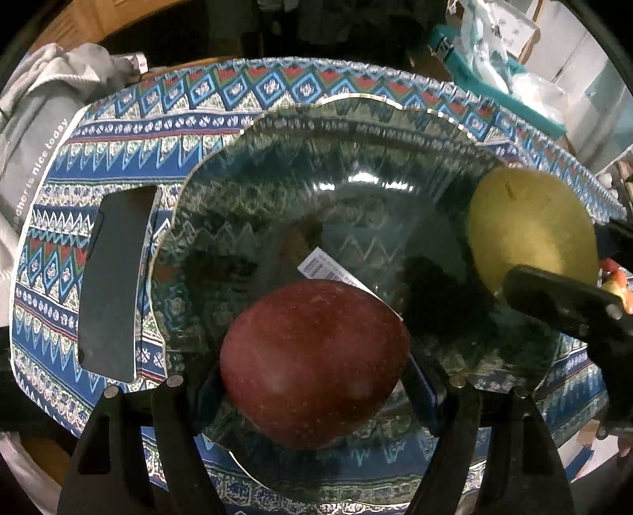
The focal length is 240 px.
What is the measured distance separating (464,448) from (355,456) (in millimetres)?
104

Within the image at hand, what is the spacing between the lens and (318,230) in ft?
0.533

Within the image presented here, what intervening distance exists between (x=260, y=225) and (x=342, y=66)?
0.623 feet

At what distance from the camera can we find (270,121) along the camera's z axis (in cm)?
13.5

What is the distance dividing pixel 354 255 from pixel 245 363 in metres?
0.107

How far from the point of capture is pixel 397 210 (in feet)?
0.536

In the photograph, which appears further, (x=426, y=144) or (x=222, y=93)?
(x=222, y=93)

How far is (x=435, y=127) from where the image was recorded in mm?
135

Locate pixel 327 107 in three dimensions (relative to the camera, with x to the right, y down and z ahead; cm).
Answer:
(0.9, -10.7, 13.8)

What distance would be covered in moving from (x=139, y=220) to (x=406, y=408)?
9.44 inches

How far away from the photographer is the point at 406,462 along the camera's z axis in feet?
0.368

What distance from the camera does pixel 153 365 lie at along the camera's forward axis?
132 mm

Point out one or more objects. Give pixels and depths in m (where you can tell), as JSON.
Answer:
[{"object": "black phone", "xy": [115, 285], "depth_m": 0.140}, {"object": "pear", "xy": [530, 229]}, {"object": "red apple", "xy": [312, 361], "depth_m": 0.066}, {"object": "clear glass bowl", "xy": [276, 131]}]

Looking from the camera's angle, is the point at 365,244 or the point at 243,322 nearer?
the point at 243,322

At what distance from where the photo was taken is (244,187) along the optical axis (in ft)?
0.531

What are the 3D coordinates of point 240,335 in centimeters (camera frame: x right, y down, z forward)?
(-2.4, 2.2, 7.5)

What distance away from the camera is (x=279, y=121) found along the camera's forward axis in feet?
0.448

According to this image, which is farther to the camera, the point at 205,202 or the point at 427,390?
the point at 205,202
